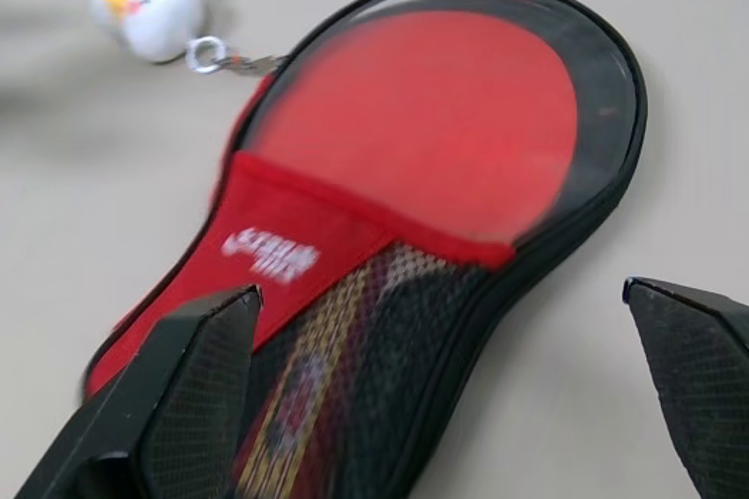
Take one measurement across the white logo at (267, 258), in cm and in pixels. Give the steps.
Actual span ≈ 1.6 cm
Endpoints: (262, 275), (275, 235)
Span in the image = √((275 − 262)² + (275 − 235)²) = 42 px
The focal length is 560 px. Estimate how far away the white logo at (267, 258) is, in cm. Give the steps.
Distance = focal length × actual span / span in the image = 560 × 1.6 / 42 = 21.3 cm
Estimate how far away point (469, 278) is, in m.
0.18
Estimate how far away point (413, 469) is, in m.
0.17
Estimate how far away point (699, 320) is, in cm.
8.1
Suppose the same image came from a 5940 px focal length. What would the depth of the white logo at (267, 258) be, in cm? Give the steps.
Distance = focal length × actual span / span in the image = 5940 × 1.6 / 42 = 226.3 cm
